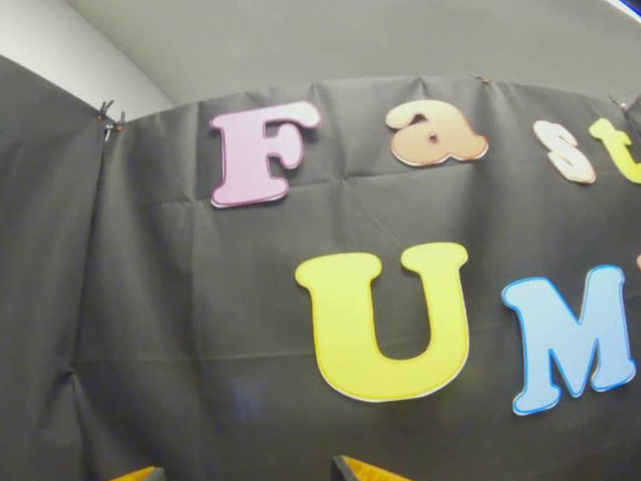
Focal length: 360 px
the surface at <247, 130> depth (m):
0.907
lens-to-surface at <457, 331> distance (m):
0.629
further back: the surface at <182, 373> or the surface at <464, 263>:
surface at <464, 263>
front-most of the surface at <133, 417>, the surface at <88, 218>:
surface at <133, 417>
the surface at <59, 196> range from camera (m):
0.713
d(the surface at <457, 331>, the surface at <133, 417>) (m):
0.678
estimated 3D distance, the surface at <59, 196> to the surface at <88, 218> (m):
0.107
